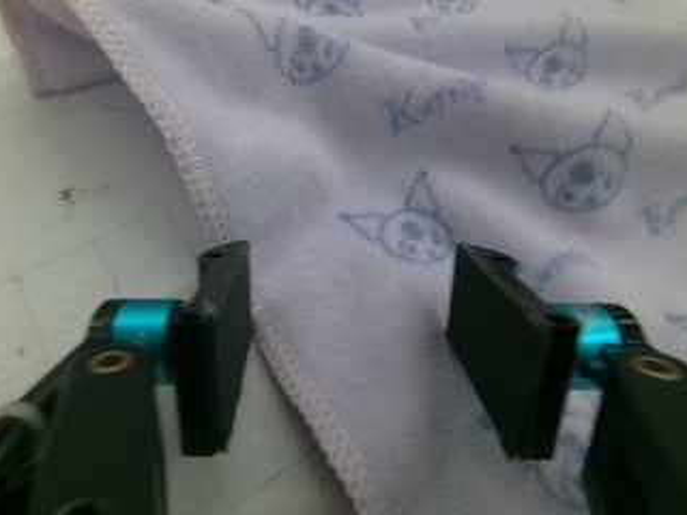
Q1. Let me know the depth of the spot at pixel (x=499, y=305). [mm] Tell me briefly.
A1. 82 millimetres, roughly.

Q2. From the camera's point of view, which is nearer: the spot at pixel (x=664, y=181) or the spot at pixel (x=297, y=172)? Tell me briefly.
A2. The spot at pixel (x=297, y=172), it seems.

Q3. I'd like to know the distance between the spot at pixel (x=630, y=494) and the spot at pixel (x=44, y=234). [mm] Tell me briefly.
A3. roughly 131 millimetres

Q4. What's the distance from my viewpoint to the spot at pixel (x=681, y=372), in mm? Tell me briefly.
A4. 70 millimetres or so.

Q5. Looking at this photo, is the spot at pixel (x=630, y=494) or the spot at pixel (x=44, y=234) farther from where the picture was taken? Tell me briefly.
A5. The more distant is the spot at pixel (x=44, y=234).

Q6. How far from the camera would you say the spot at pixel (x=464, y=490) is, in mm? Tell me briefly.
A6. Estimated at 84 millimetres.

